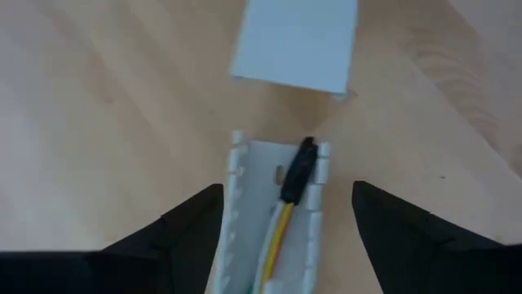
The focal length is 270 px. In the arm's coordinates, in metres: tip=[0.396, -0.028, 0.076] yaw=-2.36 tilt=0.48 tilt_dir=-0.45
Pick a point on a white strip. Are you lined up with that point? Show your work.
White strip: at (278, 211)
Going straight down, the gripper lands at: (295, 189)
Error right in the image ≈ -0.012 m
Error up in the image ≈ -0.015 m
Image right, in the arm's axes = (cos(yaw), sin(yaw)) = (cos(-2.36), sin(-2.36)) = (-0.710, -0.704)
Image up, in the arm's axes = (-sin(yaw), cos(yaw)) = (0.704, -0.710)
Move = error right * image right + error up * image up = -0.012 * (-0.710, -0.704) + (-0.015) * (0.704, -0.710) = (-0.002, 0.019) m
Target = tip + move = (0.396, -0.028) + (-0.002, 0.019) = (0.394, -0.009) m
Length of the move = sqrt((-0.002)^2 + 0.019^2) = 0.019 m
Lined up (within 0.02 m)? 0.019 < 0.02, so yes
